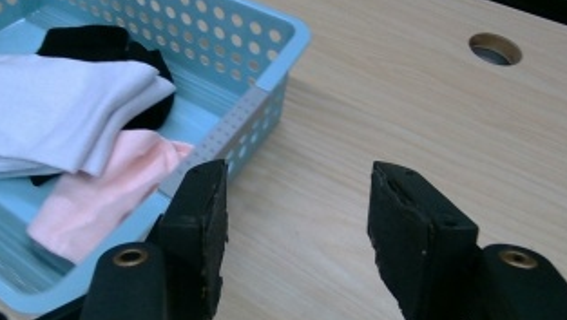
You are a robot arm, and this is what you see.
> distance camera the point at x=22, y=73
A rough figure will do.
26 cm
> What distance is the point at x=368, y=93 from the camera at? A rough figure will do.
33 cm
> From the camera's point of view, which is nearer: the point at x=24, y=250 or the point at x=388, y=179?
the point at x=388, y=179
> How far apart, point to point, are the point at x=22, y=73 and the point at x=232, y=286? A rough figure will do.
20 cm
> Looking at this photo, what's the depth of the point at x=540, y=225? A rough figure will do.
27 cm
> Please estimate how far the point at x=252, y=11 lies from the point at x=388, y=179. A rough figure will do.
20 cm
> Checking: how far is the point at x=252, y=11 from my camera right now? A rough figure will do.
25 cm
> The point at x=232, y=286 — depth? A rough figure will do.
23 cm
